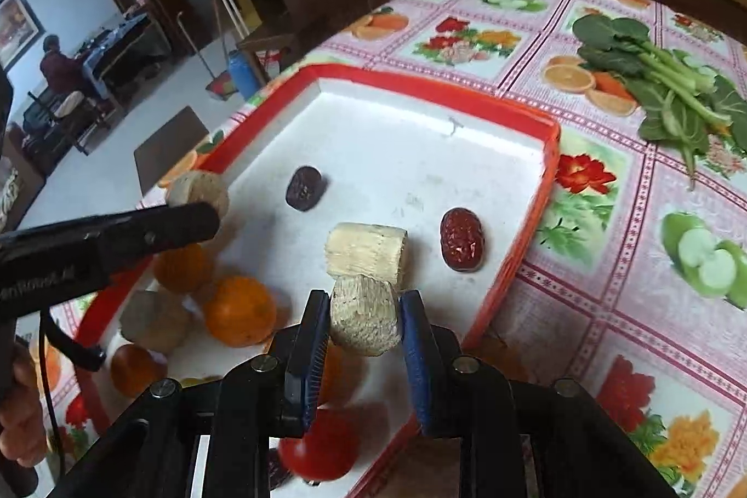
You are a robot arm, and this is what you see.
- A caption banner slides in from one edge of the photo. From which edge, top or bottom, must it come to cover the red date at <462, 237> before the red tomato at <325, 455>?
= top
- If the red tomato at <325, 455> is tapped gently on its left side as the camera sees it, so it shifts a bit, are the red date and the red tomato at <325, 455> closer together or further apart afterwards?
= closer together
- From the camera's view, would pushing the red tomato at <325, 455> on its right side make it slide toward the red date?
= no
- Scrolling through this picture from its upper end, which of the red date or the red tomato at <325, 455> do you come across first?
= the red date
